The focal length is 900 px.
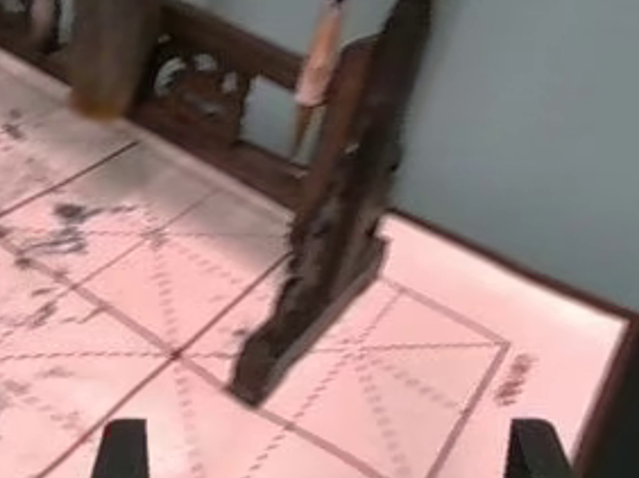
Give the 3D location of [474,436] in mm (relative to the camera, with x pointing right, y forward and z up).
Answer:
(56, 333, -71)

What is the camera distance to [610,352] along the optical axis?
0.387 meters

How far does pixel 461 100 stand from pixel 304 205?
0.129 meters

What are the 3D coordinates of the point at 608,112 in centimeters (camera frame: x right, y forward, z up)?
(12.6, 39.0, 5.6)

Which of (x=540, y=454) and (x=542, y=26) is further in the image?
(x=542, y=26)

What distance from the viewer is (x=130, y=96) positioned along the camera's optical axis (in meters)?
0.330

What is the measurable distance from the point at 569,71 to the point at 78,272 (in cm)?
22.5

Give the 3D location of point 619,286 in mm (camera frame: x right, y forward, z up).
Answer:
(140, 424, -22)

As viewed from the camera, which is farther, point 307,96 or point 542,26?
point 542,26

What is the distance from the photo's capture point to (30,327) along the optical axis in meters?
0.321

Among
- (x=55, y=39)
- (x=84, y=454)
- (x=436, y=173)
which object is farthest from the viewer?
(x=436, y=173)

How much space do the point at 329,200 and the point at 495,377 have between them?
11.5 cm

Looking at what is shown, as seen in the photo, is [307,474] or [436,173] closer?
[307,474]

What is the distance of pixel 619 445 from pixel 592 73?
15.4 centimetres

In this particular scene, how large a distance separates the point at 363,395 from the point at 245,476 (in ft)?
0.199

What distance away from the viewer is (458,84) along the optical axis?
1.351 ft

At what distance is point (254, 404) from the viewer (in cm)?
31.9

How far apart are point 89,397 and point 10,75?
0.723ft

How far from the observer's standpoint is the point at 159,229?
0.383 m

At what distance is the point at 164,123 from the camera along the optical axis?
0.343 metres

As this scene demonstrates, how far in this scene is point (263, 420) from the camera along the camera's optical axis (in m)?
0.315

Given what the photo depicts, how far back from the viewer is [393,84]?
0.287m

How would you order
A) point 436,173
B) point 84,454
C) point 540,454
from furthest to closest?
1. point 436,173
2. point 84,454
3. point 540,454
